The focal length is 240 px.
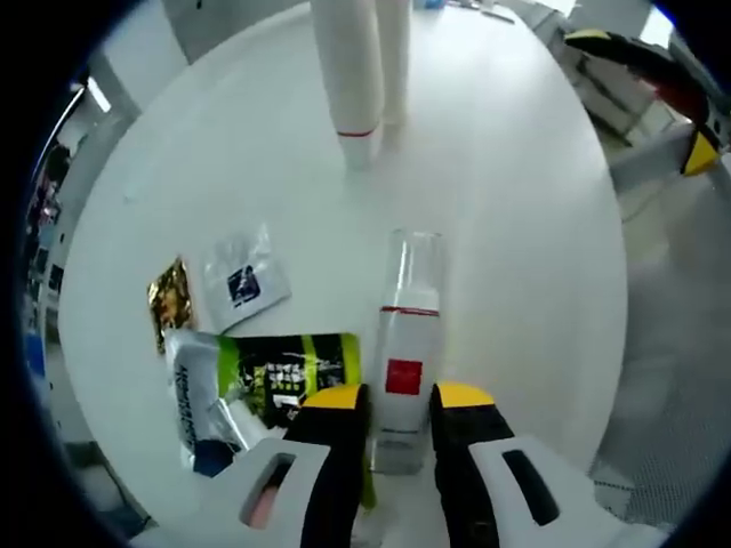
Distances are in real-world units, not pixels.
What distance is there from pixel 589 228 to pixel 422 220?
0.146 m

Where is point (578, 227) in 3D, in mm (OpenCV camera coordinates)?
(151, -43, 146)

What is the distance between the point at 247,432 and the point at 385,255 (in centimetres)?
12.7

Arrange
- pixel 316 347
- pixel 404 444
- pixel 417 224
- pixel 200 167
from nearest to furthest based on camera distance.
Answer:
pixel 404 444 < pixel 316 347 < pixel 417 224 < pixel 200 167

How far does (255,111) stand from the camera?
188 millimetres

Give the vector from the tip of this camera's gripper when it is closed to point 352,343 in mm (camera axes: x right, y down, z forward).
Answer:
(-17, -17, 3)

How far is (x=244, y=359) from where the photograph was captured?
0.124 metres

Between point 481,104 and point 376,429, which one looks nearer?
point 376,429

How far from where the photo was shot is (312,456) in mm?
53

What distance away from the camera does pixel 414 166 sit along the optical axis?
158 millimetres

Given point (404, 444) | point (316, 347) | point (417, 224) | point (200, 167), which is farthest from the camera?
point (200, 167)

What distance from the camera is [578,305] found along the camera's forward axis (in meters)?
0.131

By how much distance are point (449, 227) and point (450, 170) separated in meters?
0.048

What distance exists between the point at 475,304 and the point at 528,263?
48mm

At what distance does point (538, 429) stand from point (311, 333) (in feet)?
0.509

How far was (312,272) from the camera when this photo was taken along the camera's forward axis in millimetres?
139

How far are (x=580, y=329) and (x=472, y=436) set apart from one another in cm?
12.7

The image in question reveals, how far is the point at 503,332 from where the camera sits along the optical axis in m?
0.129

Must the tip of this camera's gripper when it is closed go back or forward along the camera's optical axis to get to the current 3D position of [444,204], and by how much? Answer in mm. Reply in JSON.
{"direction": "forward", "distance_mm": 25}

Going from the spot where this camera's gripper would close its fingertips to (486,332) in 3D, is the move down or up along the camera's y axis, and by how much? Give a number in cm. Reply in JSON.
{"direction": "up", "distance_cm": 2.1}

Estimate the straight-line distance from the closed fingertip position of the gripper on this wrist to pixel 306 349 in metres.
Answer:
0.045

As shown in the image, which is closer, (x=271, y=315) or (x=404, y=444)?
(x=404, y=444)

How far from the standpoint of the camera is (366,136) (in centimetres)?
13.0

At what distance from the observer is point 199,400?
4.51 inches

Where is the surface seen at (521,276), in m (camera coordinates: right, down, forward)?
(0.083, -0.003, 0.137)

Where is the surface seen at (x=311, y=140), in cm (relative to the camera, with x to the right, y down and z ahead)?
(-6.4, -11.5, 16.8)
